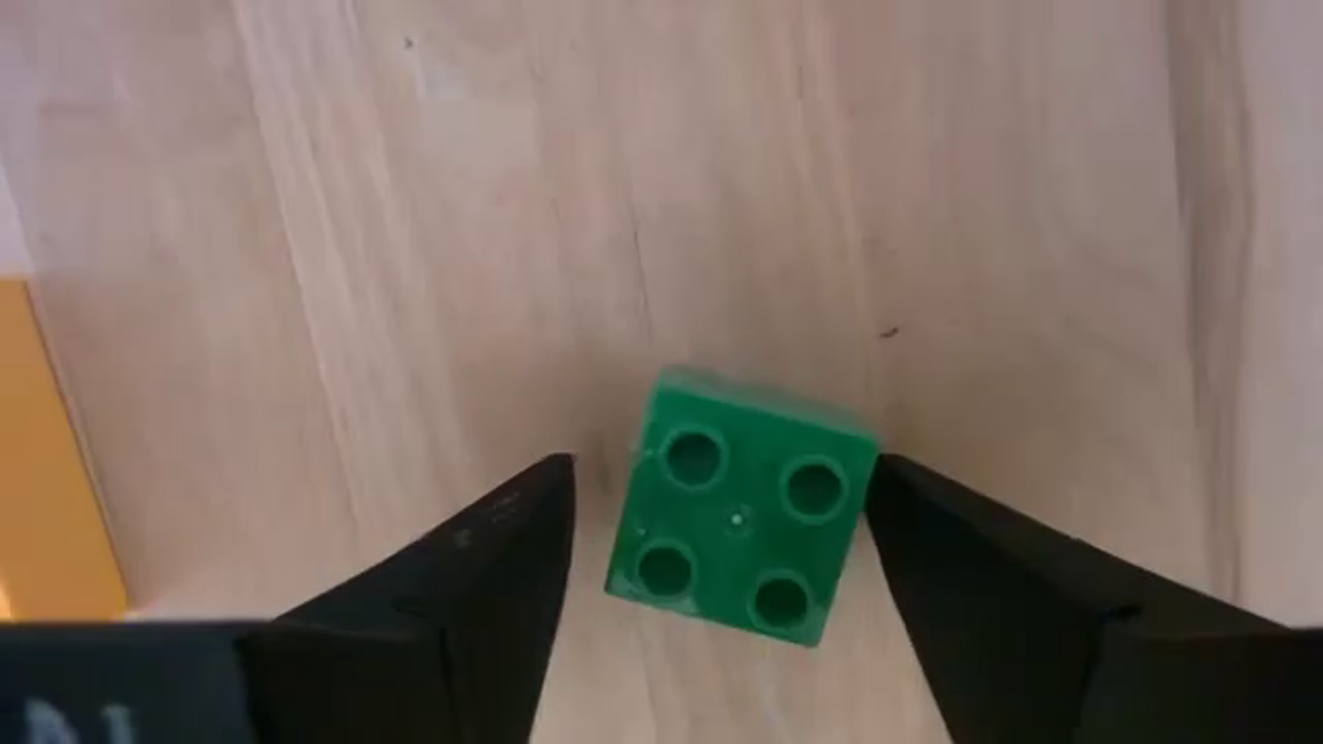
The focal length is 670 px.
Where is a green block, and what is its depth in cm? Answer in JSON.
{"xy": [755, 457], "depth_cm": 10.3}
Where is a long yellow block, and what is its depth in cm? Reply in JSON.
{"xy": [63, 585], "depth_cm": 12.7}
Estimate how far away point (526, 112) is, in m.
0.118
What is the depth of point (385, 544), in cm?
13.1
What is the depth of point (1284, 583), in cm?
11.7
